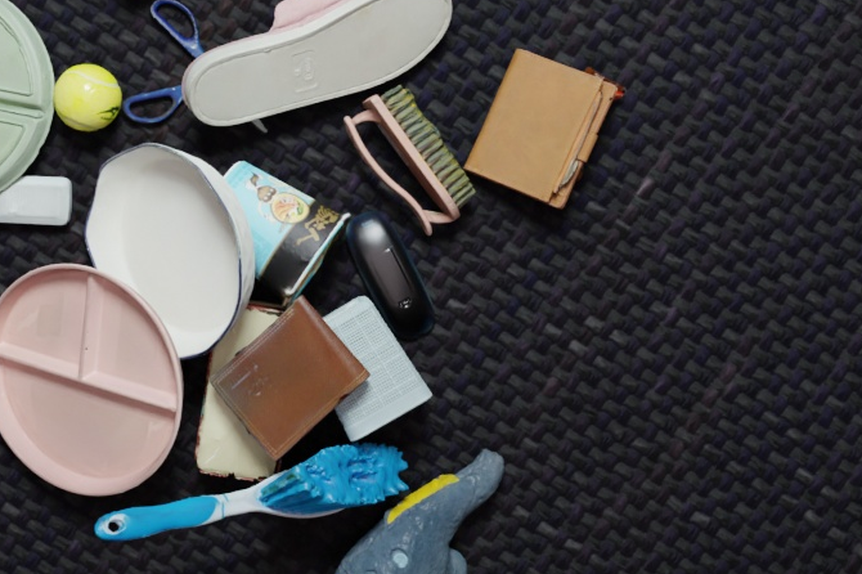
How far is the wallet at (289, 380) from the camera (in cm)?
109.9
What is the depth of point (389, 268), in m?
1.162
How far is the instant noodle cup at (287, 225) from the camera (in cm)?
113.6
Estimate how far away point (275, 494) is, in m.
1.051
